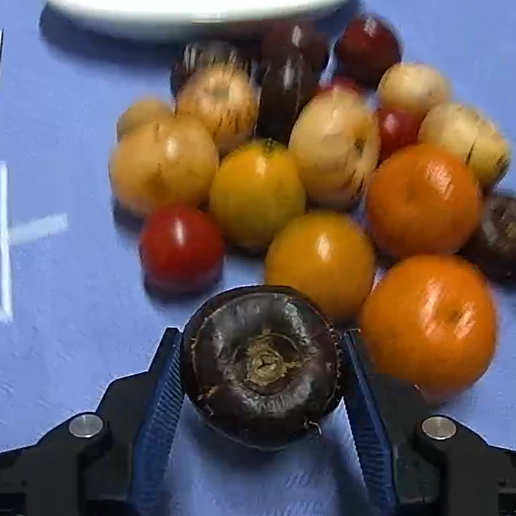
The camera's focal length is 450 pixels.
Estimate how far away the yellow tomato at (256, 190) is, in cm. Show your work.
Real span ≈ 3.6 cm
Edges: (220, 225), (291, 159)
Apparent span = √((291 - 220)² + (225 - 159)²) = 97 px
Distance from the camera = focal length · real span / apparent span = 450 · 3.6 / 97 = 16.7 cm
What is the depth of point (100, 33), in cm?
28.4
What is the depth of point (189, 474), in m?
0.13
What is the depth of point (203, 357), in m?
0.11
